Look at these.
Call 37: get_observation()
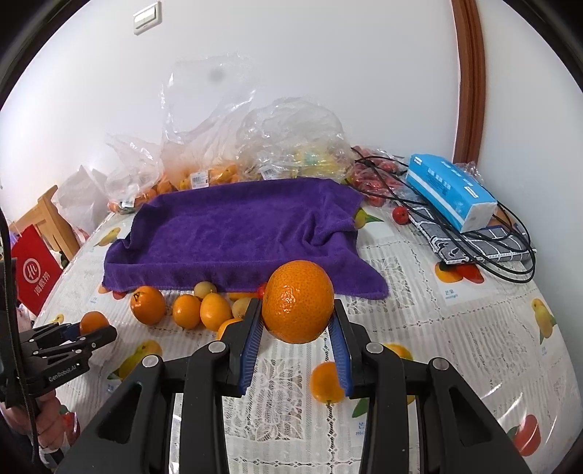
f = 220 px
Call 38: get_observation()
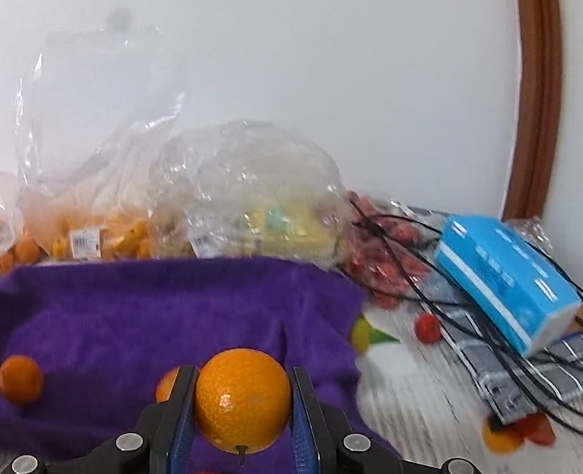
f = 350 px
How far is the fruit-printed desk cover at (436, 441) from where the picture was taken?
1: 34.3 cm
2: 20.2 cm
2
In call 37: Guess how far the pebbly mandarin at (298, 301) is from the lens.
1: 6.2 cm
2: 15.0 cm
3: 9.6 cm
3
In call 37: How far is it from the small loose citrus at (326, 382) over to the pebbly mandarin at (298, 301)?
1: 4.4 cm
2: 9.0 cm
2
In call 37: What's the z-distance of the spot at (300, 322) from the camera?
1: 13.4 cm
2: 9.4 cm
2
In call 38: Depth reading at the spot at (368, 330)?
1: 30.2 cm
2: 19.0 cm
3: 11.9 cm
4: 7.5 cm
1
